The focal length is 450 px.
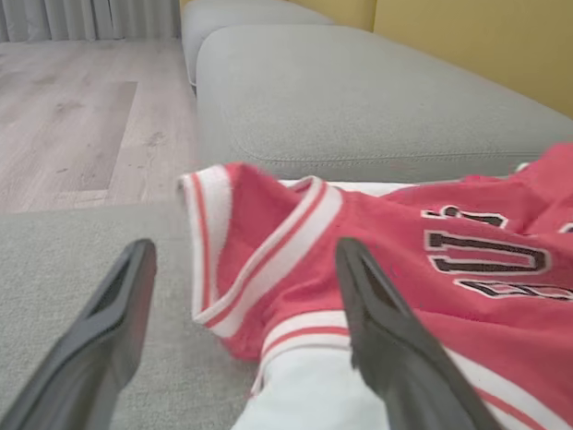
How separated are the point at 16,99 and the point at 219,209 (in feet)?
6.734

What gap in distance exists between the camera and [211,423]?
0.602ft

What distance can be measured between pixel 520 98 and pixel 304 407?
2.547ft

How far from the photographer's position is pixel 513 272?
24.1 cm

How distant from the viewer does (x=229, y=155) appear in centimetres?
61.4

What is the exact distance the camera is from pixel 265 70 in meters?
0.843

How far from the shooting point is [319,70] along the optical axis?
2.682ft

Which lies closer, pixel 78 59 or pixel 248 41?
pixel 248 41

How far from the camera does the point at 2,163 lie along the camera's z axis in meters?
1.276

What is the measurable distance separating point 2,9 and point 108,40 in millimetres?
763

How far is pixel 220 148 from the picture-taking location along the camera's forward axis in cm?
65.6

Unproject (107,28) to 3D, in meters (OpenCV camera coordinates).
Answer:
(-1.312, -1.380, 3.210)

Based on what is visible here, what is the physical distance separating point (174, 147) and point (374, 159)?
39.48 inches

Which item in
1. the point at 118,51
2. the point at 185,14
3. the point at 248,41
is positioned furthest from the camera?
the point at 118,51

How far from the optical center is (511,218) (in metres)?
0.283

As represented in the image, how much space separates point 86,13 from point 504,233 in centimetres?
358.1

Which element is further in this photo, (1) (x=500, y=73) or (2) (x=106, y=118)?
(2) (x=106, y=118)

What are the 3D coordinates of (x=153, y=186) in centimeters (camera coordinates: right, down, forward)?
(-35.6, -7.6, 119.1)

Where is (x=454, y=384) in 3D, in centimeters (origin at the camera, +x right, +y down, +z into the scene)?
(2.5, 2.6, 7.1)

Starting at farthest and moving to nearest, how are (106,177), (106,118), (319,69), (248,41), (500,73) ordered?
(106,118) > (106,177) > (248,41) > (500,73) > (319,69)

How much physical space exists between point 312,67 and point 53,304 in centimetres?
69.0

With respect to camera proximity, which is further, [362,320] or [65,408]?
[362,320]

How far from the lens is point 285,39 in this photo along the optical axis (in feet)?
3.639
